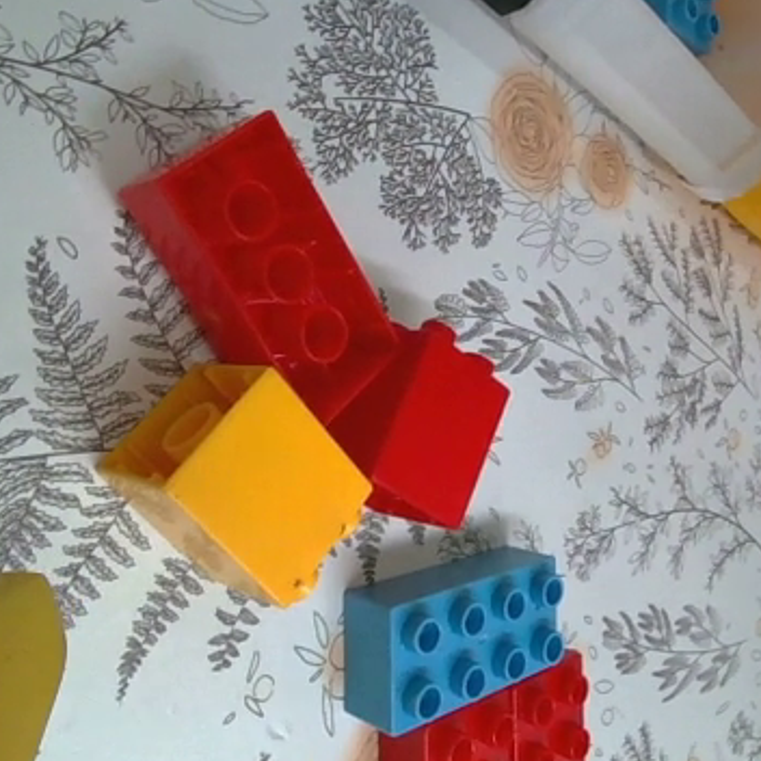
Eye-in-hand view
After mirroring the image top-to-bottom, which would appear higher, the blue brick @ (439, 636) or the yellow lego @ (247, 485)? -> The blue brick.
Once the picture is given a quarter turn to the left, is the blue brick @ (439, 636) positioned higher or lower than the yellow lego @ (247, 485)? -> Higher.
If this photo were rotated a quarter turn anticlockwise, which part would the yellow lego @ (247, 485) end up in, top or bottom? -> Bottom.
